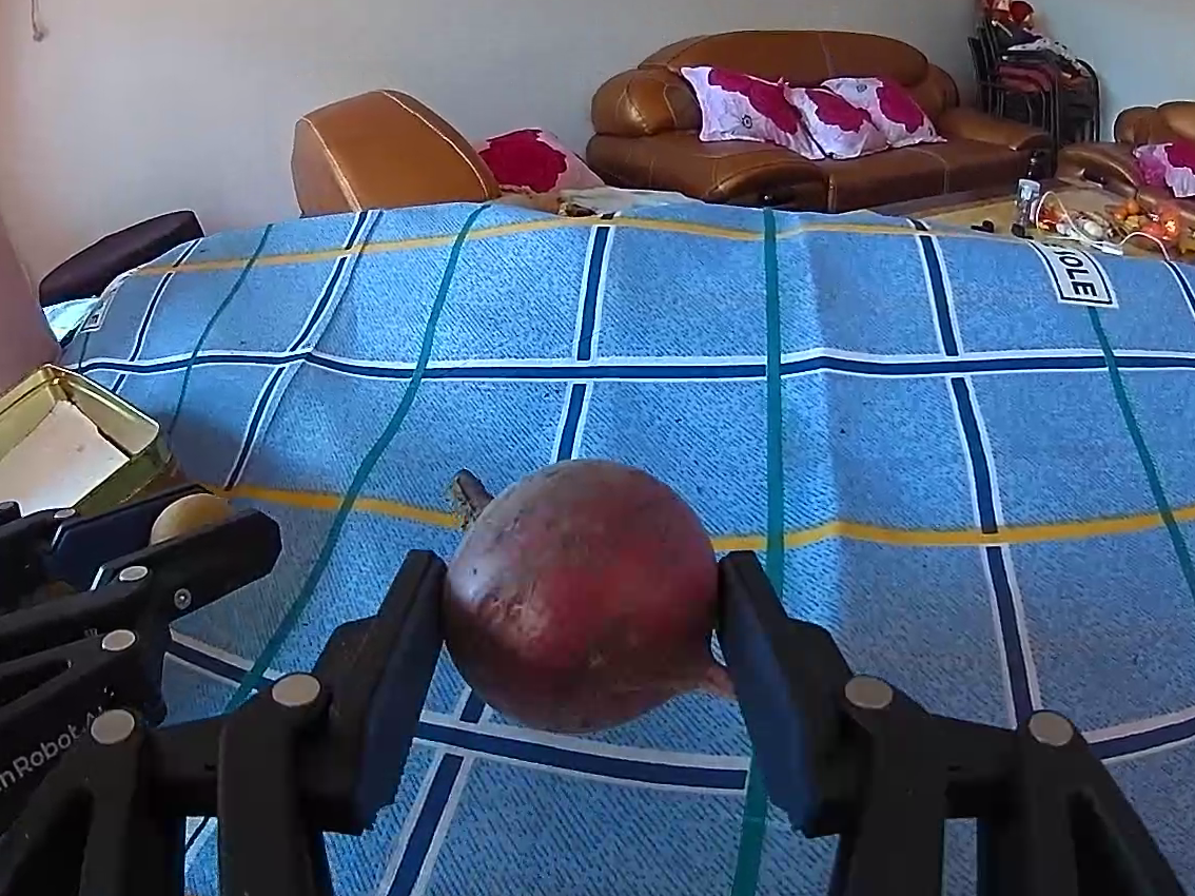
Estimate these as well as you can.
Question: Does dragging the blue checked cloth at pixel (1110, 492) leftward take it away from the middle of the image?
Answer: no

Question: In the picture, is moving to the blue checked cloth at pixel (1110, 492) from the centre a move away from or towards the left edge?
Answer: away from

